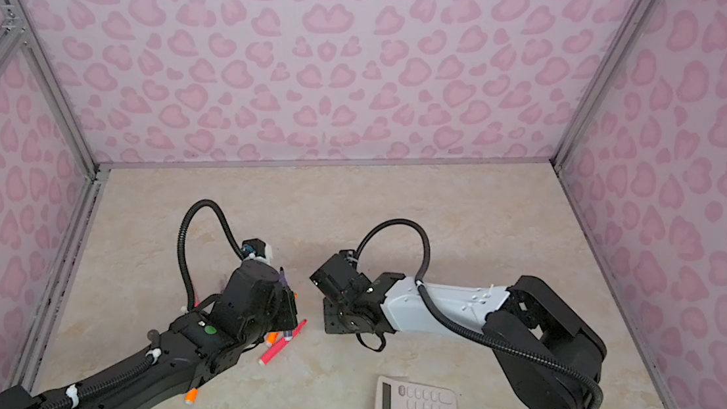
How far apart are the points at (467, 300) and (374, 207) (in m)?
0.591
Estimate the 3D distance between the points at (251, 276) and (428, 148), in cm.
75.7
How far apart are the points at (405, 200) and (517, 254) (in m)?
0.269
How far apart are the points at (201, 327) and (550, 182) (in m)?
0.966
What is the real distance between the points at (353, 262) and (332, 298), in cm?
10.9
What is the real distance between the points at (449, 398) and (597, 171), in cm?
66.1
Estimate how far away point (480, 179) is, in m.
1.209
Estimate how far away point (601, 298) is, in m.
1.000
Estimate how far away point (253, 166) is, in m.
1.241
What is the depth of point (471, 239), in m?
1.090
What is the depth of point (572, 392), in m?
0.493
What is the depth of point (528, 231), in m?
1.103
